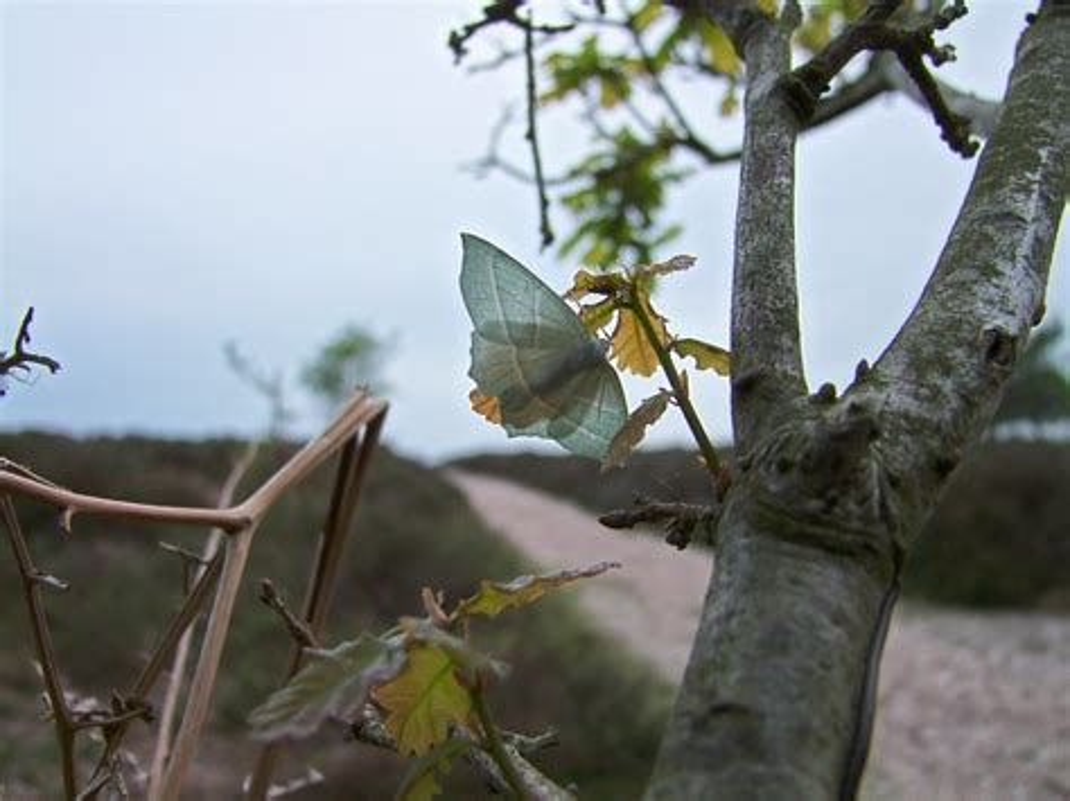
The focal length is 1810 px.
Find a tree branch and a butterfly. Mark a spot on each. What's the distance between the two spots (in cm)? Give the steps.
Tree branch: pixel (764, 247), depth ≈ 27.5 cm
Butterfly: pixel (538, 355), depth ≈ 27.0 cm
Difference in the image plane ≈ 3.8 cm
Depth difference = 27.5 - 27.0 = 0.5 cm
Straight-line distance = √(difference in the image plane² + depth difference²) = √(3.8² + 0.5²) = 3.8 cm
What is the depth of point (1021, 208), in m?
0.285
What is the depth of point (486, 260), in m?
0.265
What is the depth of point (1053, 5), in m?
0.361
